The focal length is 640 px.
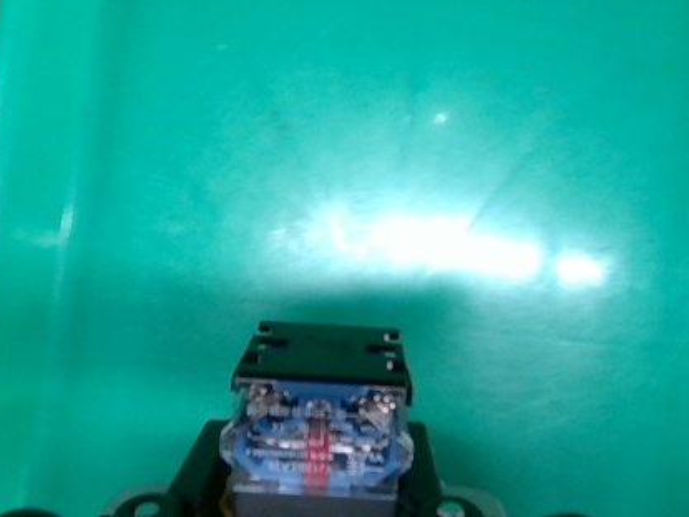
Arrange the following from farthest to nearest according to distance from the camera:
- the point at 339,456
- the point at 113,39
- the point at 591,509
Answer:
the point at 113,39 → the point at 591,509 → the point at 339,456

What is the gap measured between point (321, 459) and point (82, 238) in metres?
0.123

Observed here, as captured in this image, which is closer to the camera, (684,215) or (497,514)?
(497,514)

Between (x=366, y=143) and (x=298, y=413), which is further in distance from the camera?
(x=366, y=143)

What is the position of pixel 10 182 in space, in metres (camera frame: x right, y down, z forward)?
(-0.101, -0.023, 0.196)

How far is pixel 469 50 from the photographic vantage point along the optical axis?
0.672 feet

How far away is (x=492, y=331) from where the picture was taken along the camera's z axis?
7.84 inches

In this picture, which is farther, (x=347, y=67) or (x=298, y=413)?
(x=347, y=67)

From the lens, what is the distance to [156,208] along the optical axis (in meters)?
0.209

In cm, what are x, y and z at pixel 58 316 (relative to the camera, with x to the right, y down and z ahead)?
(-9.1, 1.9, 20.9)

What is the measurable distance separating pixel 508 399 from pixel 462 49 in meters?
0.112

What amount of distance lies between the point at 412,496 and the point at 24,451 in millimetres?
138

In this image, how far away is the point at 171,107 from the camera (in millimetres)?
211

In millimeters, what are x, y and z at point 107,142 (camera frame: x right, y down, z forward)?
(-78, -38, 212)

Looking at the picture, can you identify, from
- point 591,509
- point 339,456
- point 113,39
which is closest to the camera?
point 339,456

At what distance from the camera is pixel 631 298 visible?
19.6cm

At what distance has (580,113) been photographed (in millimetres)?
201

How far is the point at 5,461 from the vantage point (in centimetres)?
20.0

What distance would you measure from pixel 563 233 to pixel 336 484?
0.370 feet

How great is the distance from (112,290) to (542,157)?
0.144 meters

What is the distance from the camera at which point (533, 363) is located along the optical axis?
0.197 m

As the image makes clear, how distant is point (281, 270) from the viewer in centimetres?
20.5

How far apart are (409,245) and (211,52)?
3.60 inches
